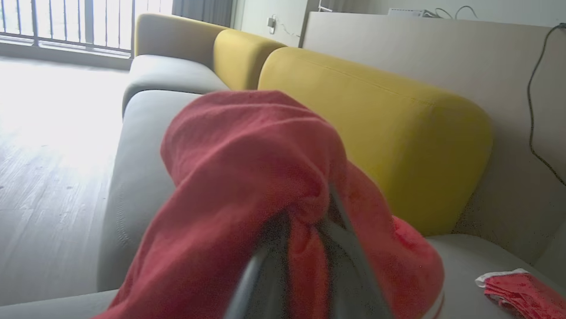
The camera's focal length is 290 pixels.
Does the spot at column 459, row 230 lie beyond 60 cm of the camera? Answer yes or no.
Yes
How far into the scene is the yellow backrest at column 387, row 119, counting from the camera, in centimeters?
Its depth is about 72.0 cm.
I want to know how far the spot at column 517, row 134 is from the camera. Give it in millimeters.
It's roughly 689 mm from the lens.
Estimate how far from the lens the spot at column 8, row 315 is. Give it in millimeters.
Its depth is about 352 mm.
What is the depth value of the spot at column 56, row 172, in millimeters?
Depth: 1268 mm.
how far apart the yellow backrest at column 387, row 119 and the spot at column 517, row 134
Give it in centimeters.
Roughly 34.0 cm in a straight line.
